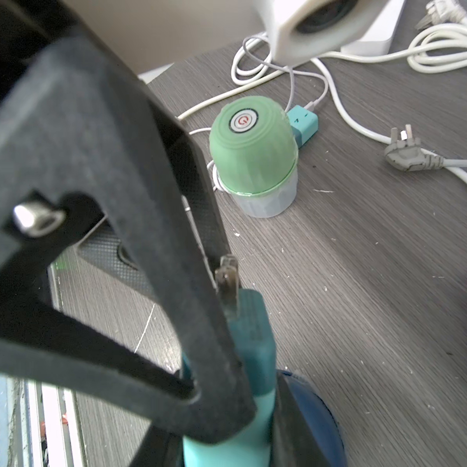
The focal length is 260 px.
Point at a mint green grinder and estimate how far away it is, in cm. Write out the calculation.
Pixel: (253, 150)
Edges: (214, 163), (298, 151)
Size in pixels = √((298 - 214)² + (163 - 151)²) = 85 px
Actual size ≈ 8.2 cm
Depth = focal length × actual size / size in pixels = 260 × 8.2 / 85 = 25.1 cm
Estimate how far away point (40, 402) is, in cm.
31.8
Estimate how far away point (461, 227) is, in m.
0.26
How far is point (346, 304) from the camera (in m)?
0.26
